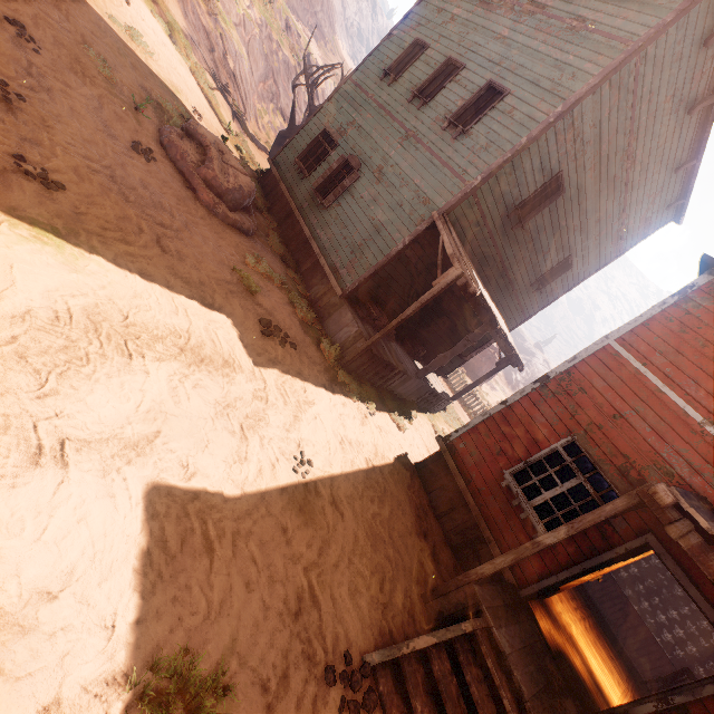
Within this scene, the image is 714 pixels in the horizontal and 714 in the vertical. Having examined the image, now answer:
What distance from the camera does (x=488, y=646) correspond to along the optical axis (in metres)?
4.56

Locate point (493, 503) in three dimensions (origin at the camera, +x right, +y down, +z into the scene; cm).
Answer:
(274, 294, 714)

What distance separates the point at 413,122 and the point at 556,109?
3.87 m

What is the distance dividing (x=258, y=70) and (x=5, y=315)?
31.4m

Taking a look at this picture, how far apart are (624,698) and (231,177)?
47.3 ft

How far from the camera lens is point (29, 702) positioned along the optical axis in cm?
192

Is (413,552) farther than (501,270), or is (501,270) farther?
(501,270)

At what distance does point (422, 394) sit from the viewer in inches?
462

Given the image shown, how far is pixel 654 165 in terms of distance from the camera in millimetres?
10320

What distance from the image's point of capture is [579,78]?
778 cm

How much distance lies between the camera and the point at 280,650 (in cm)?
317

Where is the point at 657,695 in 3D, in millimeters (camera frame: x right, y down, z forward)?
(4155, 4679, 4934)

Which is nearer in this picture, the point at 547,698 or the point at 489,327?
the point at 547,698

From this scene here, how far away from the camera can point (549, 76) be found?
819cm

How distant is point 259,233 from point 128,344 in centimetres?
754

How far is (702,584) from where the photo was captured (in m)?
5.07

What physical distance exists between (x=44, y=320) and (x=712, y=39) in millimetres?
13126

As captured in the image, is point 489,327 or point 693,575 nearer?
point 693,575

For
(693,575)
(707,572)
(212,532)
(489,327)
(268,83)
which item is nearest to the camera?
(212,532)

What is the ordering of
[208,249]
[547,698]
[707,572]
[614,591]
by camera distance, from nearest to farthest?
[707,572] → [547,698] → [208,249] → [614,591]

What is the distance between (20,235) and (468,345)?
9539 millimetres

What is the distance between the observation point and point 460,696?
4117 millimetres

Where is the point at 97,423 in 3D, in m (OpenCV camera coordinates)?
(-2.29, 0.59, 3.15)
